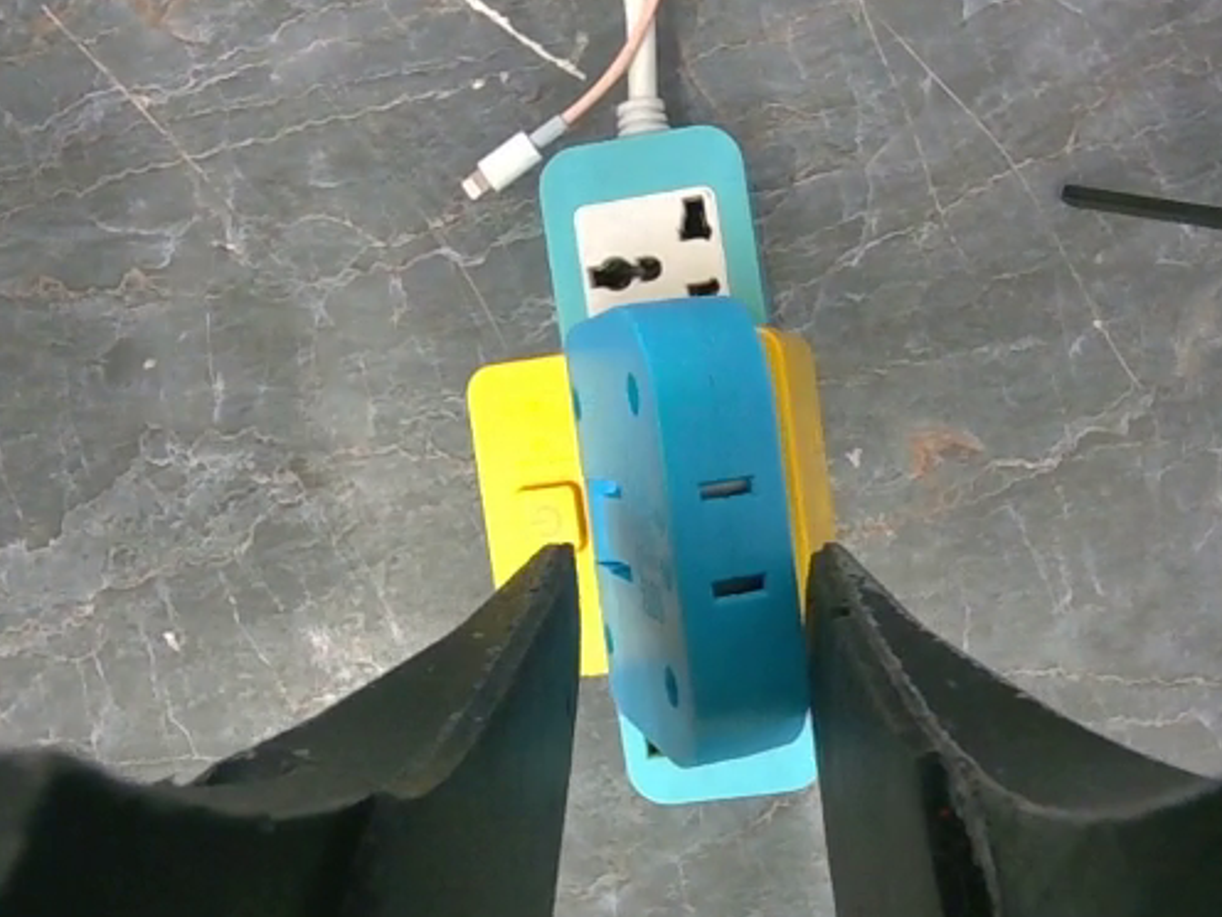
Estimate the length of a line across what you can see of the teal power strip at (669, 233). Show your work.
Physical span ≈ 4.8 cm
Opposite edges: (547, 253), (752, 221)
Span in the image = sqrt((752 - 547)^2 + (253 - 221)^2) = 207 px
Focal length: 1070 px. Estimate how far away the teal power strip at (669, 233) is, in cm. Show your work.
Depth = focal length * physical span / span in the image = 1070 * 4.8 / 207 = 24.8 cm
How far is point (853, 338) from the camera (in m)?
0.282
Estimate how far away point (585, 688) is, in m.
0.286
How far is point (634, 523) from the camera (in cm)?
14.2
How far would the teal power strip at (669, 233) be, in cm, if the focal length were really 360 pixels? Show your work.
Depth = focal length * physical span / span in the image = 360 * 4.8 / 207 = 8.3 cm
